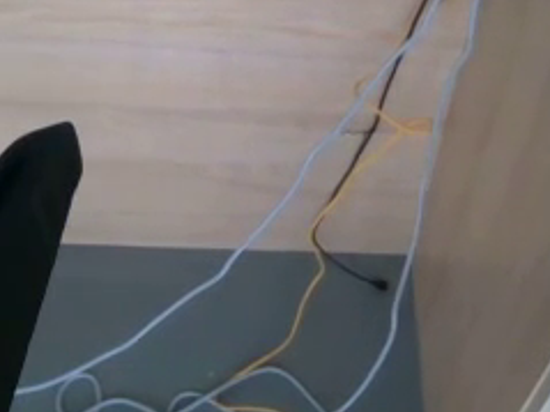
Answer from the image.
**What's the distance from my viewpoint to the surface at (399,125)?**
~1.055 metres.

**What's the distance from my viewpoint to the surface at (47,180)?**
~0.109 metres.

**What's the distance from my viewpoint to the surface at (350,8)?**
~0.923 metres.

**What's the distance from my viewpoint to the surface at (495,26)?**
~0.806 metres.

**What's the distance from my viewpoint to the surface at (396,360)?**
~1.179 metres.

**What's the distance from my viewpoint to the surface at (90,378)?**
~1.178 metres.

